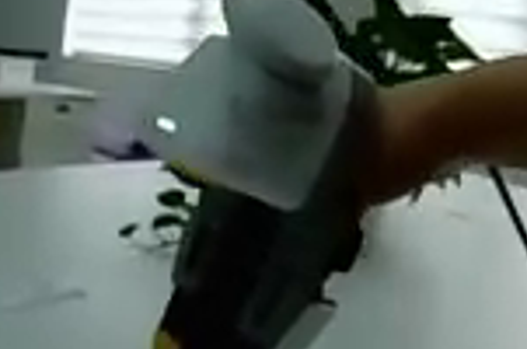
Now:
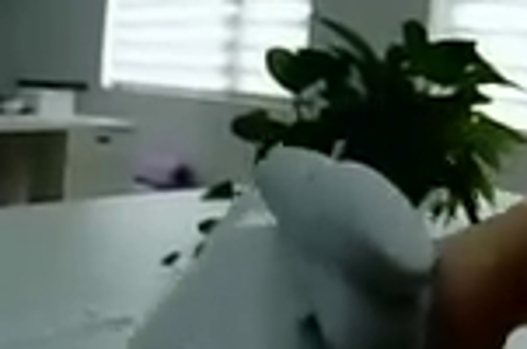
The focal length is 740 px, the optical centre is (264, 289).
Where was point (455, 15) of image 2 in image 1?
out of view
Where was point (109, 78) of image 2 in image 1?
[71, 47]
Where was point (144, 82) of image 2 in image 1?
[106, 52]
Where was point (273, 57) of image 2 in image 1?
hidden
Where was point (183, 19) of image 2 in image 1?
out of view
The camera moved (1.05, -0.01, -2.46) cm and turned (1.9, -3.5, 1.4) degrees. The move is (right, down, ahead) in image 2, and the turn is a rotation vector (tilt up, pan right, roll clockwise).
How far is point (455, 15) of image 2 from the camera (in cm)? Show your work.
Match in image 1: out of view, so can't triangulate
Depth ≈ 273.6 cm
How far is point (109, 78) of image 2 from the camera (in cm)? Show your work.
Match in image 1: (71, 47)
Lens distortion: too large to triangulate
Depth ≈ 443.5 cm
